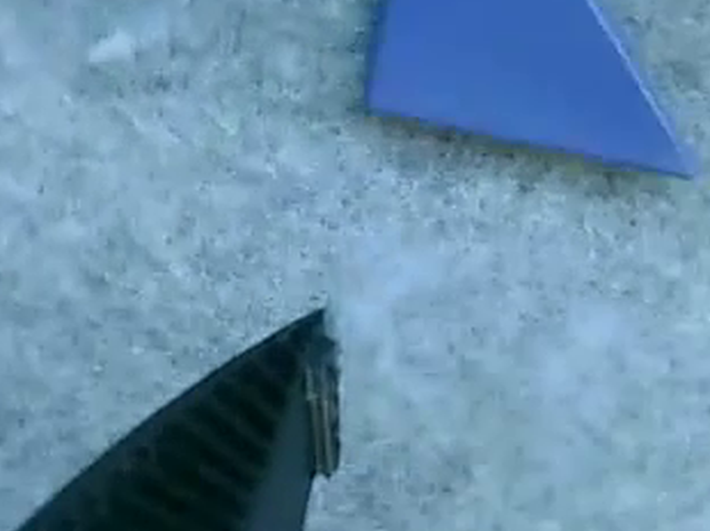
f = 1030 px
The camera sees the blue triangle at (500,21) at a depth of thirteen centimetres.
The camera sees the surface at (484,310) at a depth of sixteen centimetres.
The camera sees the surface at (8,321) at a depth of sixteen centimetres.
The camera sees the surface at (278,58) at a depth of fourteen centimetres.
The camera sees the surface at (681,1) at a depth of fourteen centimetres.
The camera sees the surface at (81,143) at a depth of fifteen centimetres.
